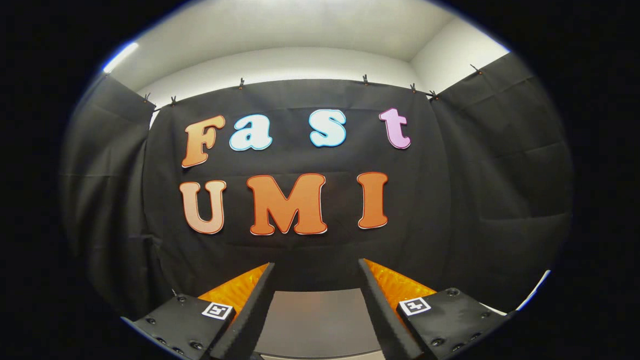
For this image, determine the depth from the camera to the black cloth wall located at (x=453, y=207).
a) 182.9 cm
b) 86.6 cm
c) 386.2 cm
b
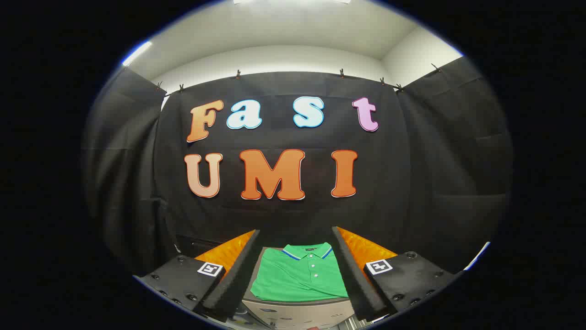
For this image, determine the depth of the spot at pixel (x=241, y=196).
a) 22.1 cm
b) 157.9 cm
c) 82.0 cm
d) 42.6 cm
c
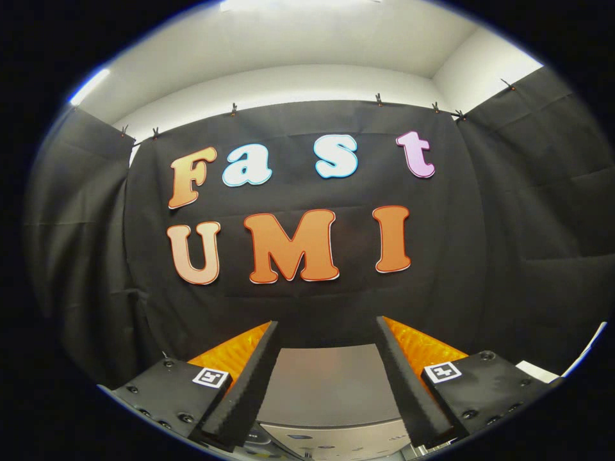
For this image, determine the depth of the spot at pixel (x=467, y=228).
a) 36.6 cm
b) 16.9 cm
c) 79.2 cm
c
